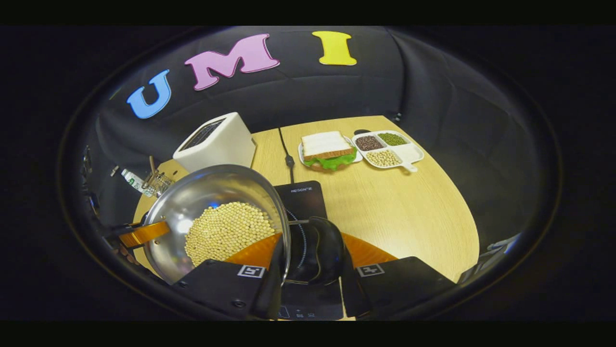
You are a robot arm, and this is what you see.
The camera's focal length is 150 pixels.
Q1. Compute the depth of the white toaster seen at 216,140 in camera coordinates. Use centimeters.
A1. approximately 21.0 centimeters

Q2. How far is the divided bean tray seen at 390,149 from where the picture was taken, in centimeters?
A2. approximately 30.1 centimeters

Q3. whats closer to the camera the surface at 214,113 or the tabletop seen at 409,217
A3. the tabletop seen at 409,217

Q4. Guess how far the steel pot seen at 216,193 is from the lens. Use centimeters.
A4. approximately 20.4 centimeters

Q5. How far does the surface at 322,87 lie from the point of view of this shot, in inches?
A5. approximately 16.9 inches

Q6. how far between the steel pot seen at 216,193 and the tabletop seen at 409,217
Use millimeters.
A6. approximately 338 millimeters

